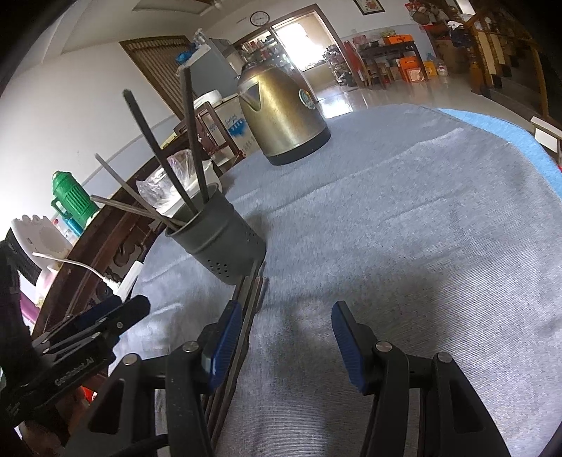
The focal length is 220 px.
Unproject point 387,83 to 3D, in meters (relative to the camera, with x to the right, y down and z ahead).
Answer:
(1.865, -2.958, 2.712)

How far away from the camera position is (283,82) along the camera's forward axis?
0.327 meters

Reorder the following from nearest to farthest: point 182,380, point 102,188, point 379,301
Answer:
1. point 182,380
2. point 379,301
3. point 102,188

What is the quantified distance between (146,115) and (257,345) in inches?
96.45

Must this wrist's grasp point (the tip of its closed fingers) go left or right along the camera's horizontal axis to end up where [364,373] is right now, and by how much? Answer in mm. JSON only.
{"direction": "right", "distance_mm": 28}

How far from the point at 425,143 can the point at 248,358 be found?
361 millimetres

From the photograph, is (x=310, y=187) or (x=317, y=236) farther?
(x=310, y=187)

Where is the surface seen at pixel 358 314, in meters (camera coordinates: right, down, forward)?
(0.059, 0.052, 0.159)

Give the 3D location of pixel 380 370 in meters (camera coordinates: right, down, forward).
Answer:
(0.036, 0.046, 0.066)

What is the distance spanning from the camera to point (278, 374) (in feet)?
0.517

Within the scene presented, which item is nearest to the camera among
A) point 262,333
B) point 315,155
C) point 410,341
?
point 410,341

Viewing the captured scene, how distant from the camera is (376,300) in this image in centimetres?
15.8

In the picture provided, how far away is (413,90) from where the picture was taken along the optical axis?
2.056 meters

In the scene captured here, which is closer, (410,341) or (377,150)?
(410,341)

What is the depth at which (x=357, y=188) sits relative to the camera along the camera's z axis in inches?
10.27

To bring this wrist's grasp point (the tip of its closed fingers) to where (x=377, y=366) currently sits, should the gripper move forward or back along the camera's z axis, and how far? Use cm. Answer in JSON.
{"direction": "back", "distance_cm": 6.0}

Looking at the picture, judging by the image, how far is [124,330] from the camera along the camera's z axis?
0.396ft

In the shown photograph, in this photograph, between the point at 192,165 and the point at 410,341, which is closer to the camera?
the point at 410,341

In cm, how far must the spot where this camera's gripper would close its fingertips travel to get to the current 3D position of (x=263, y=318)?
8.4

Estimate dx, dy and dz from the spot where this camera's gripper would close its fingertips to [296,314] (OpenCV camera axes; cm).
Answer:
(1.0, 2.3, 6.0)

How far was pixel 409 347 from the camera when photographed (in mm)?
121

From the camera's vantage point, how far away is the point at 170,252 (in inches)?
17.58

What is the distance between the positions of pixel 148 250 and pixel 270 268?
51.2cm

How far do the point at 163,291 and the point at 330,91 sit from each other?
4893mm

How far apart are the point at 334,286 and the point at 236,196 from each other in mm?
328

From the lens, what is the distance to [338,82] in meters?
3.638

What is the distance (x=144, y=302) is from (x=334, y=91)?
495.4 cm
